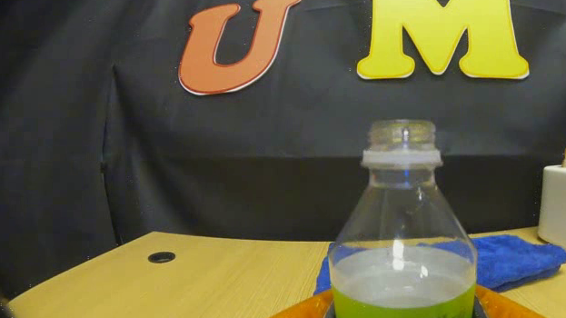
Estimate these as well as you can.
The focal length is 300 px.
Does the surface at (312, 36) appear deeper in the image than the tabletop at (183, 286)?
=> yes
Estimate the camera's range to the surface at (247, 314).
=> 0.275 m
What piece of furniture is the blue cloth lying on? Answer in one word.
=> Table
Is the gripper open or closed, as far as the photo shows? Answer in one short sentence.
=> The photo doesn't show enough of the gripper to tell whether it is open or closed.
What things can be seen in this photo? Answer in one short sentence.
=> There is an uncapped clear bottle of green liquid, a blue cloth, part of a white object, a table, and a black backdrop with an orange U and a yellow M.
